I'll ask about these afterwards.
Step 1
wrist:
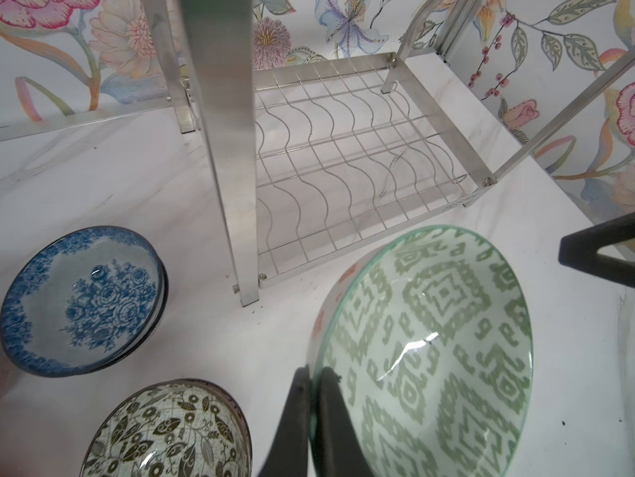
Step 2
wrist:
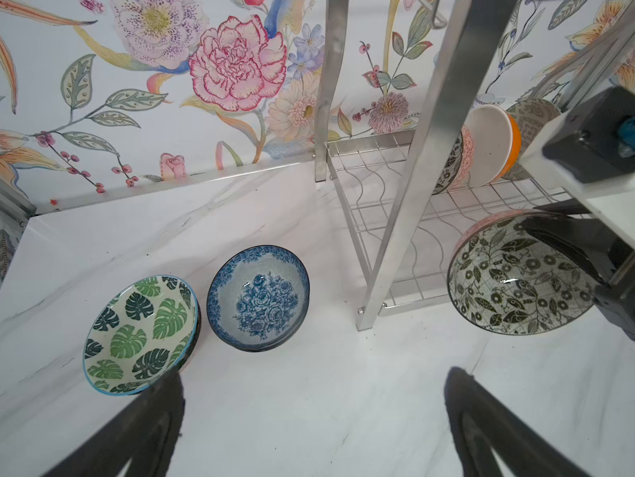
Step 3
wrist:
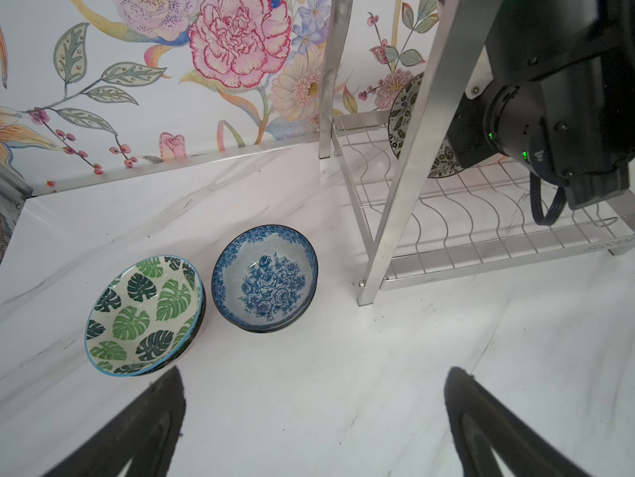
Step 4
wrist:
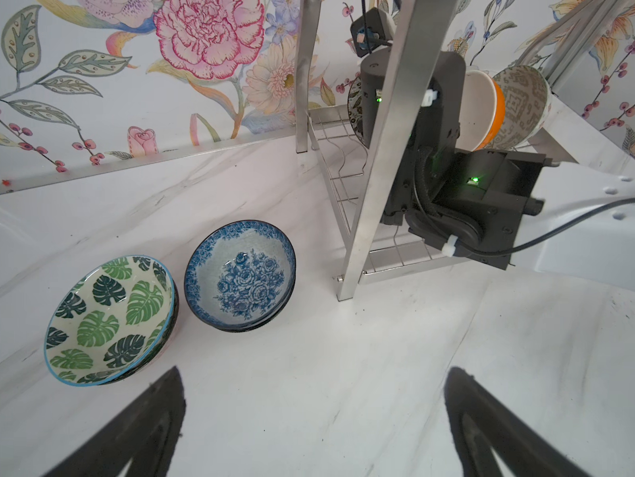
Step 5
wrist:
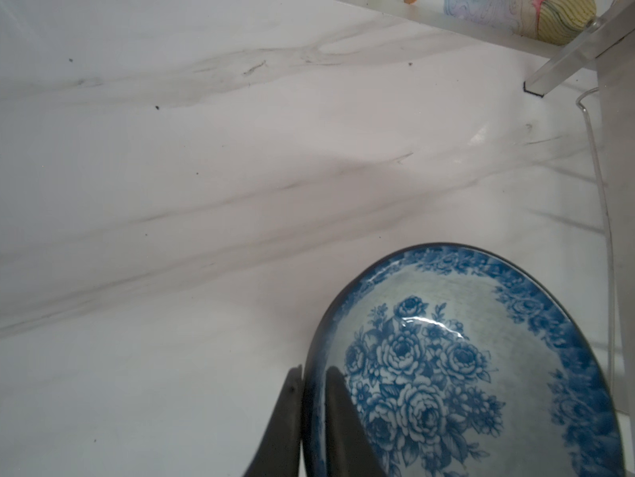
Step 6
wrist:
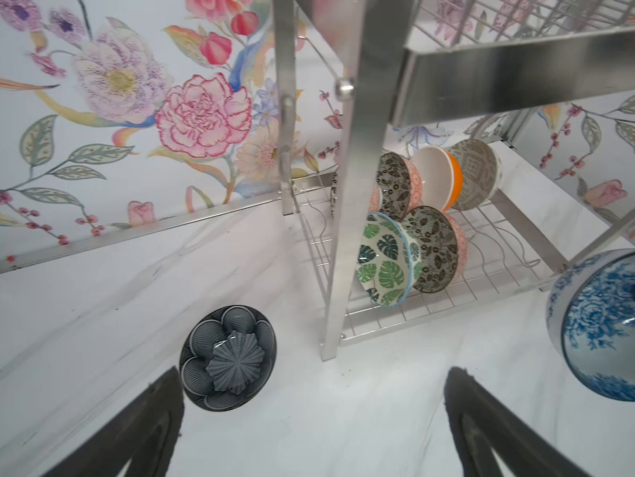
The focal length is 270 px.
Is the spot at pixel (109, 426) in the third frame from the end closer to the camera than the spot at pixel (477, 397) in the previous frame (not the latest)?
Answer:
yes
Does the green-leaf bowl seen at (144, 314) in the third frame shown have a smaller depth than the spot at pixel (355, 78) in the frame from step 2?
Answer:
yes
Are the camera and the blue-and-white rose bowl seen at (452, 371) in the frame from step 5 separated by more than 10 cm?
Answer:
yes
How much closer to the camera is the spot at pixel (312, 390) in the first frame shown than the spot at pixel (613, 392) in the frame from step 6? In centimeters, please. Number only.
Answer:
13.4
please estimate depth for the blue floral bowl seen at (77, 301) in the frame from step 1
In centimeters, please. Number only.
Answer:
25.2
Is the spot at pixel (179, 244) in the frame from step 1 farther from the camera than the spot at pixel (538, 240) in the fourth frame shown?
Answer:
yes
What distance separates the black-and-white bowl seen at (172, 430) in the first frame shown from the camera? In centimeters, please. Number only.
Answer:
23.3
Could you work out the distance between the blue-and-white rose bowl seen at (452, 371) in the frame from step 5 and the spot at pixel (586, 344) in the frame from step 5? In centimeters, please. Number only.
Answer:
5.6
